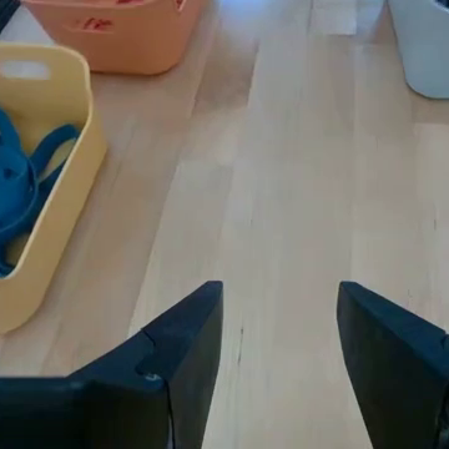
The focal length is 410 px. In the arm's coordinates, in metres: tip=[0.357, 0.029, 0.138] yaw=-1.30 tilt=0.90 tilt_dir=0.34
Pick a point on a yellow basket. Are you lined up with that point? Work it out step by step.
Yellow basket: pixel (28, 76)
Going straight down, the gripper lands at: (286, 393)
Error right in the picture: about -0.188 m
Error up in the picture: about 0.223 m
Picture right, in the arm's axes = (cos(yaw), sin(yaw)) = (cos(-1.30), sin(-1.30)) = (0.267, -0.964)
Picture up, in the arm's axes = (-sin(yaw), cos(yaw)) = (0.964, 0.267)
Move = error right * picture right + error up * picture up = -0.188 * (0.267, -0.964) + 0.223 * (0.964, 0.267) = (0.165, 0.241) m
Goal = tip + move = (0.357, 0.029) + (0.165, 0.241) = (0.522, 0.270) m
Length of the move = sqrt(0.165^2 + 0.241^2) = 0.292 m
Lined up (within 0.02 m)? 0.292 >= 0.02, so no
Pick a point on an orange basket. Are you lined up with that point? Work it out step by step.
Orange basket: pixel (127, 35)
Going straight down, the gripper lands at: (286, 393)
Error right in the picture: about -0.119 m
Error up in the picture: about 0.276 m
Picture right, in the arm's axes = (cos(yaw), sin(yaw)) = (cos(-1.30), sin(-1.30)) = (0.267, -0.964)
Picture up, in the arm's axes = (-sin(yaw), cos(yaw)) = (0.964, 0.267)
Move = error right * picture right + error up * picture up = -0.119 * (0.267, -0.964) + 0.276 * (0.964, 0.267) = (0.234, 0.188) m
Goal = tip + move = (0.357, 0.029) + (0.234, 0.188) = (0.591, 0.217) m
Length of the move = sqrt(0.234^2 + 0.188^2) = 0.300 m
Lined up (within 0.02 m)? 0.300 >= 0.02, so no
